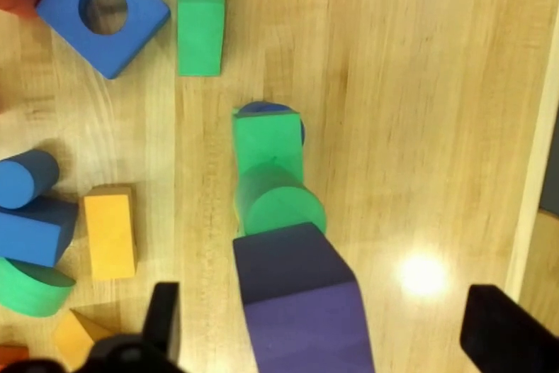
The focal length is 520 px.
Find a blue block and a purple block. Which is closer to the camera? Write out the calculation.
Blue block: pixel (110, 51), depth ≈ 41.4 cm
Purple block: pixel (305, 317), depth ≈ 15.7 cm
Compare the depths: 15.7 < 41.4
Answer: purple block
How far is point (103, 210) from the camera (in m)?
0.447
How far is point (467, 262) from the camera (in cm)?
53.7
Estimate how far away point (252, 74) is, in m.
0.463
